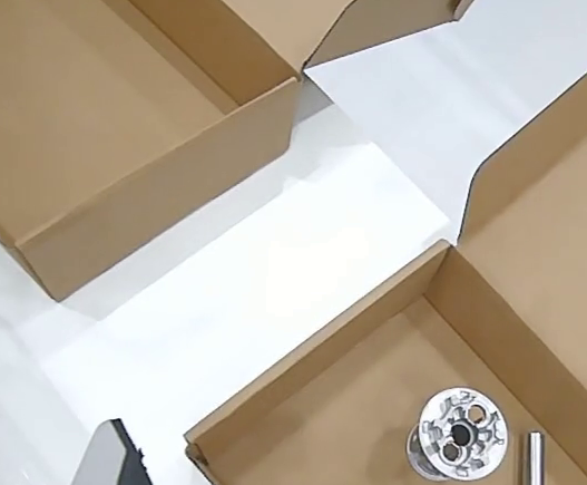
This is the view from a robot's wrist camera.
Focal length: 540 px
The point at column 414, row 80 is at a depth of 46.2 in.
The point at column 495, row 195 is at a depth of 12.8 in.
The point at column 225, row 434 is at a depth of 12.1 in.
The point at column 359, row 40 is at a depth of 17.7 in.
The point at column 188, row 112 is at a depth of 18.1 in.
